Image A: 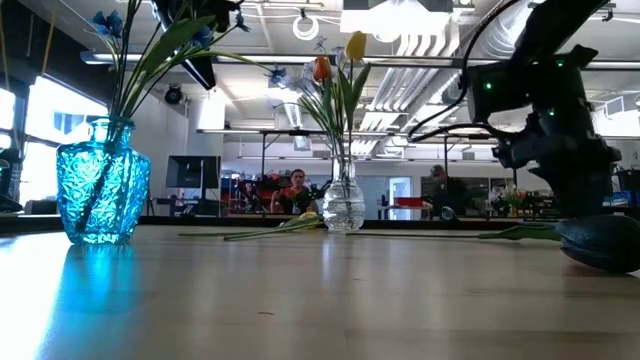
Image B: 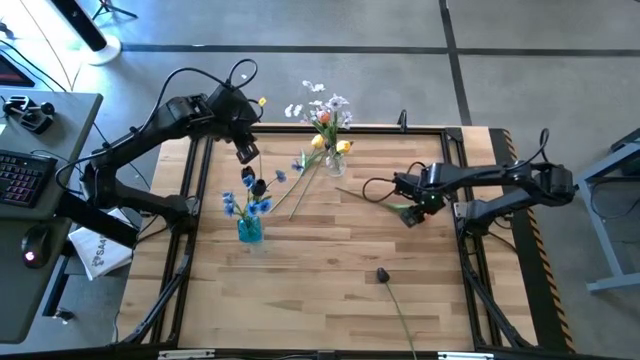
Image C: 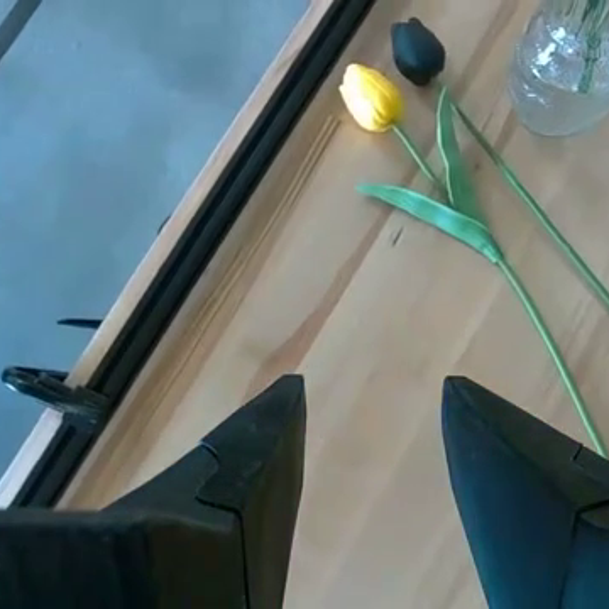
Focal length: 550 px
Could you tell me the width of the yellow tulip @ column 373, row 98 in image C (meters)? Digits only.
0.034
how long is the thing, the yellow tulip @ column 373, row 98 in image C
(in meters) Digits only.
0.050
